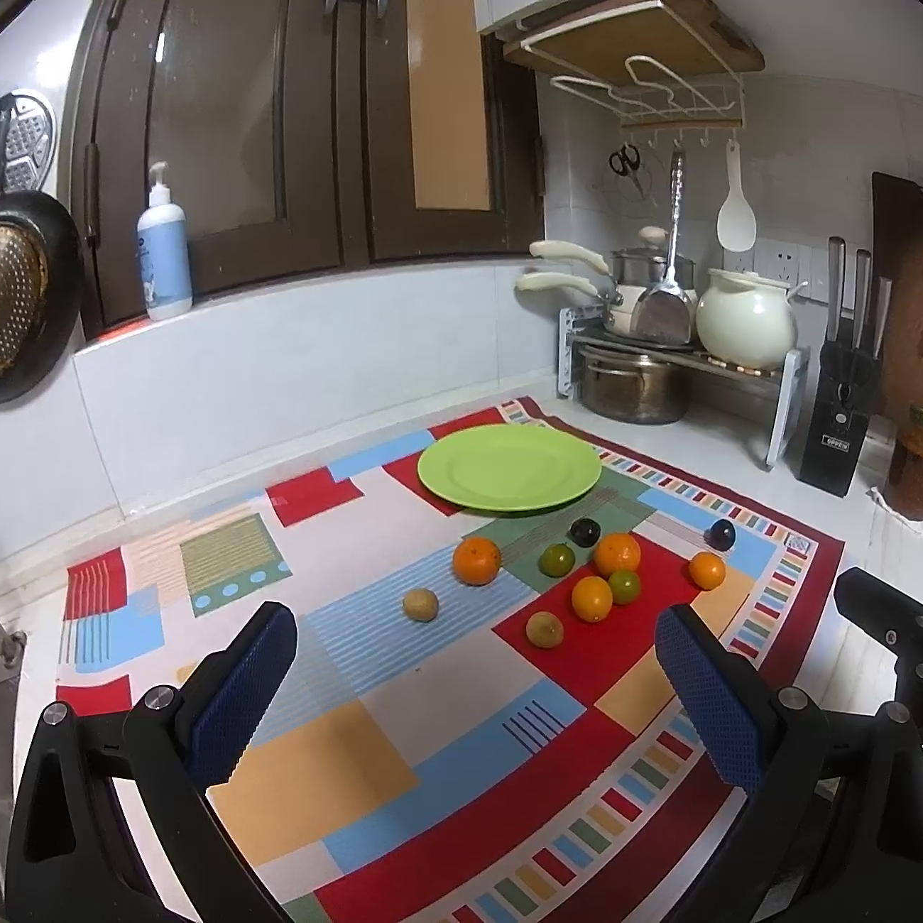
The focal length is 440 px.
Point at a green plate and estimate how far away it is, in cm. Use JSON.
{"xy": [502, 466], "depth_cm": 54.0}
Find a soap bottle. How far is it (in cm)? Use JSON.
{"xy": [162, 254], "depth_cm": 32.9}
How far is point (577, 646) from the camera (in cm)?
29.6
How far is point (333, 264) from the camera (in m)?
0.516
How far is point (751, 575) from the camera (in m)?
0.340
